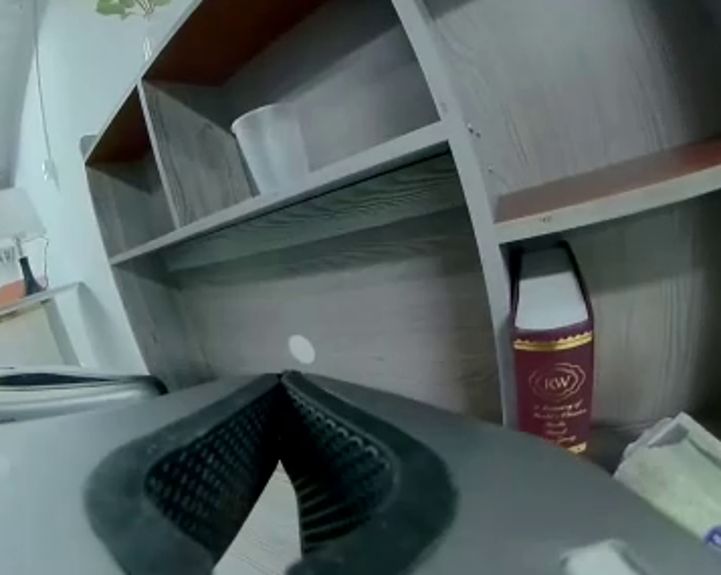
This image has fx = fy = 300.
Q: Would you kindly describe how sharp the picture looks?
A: The picture looks somewhat soft, and fine details such as small lettering are blurry.
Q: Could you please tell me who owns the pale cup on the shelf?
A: The photo doesn't show who owns the cup, so I can't tell.
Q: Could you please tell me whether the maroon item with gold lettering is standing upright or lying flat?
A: Standing upright
Q: Identify whichever of the surface at (505, 237) and the surface at (65, 140) lies farther from the camera.
A: surface at (65, 140)
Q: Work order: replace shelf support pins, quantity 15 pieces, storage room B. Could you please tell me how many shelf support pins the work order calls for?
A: The work order calls for 15 pieces.
Q: I want to know how far the cup located at (271, 146) is from the camera. [mm] Digits only.
A: 242
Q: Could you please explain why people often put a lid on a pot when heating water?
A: A lid keeps heat and steam in, so the water boils sooner and uses less energy.
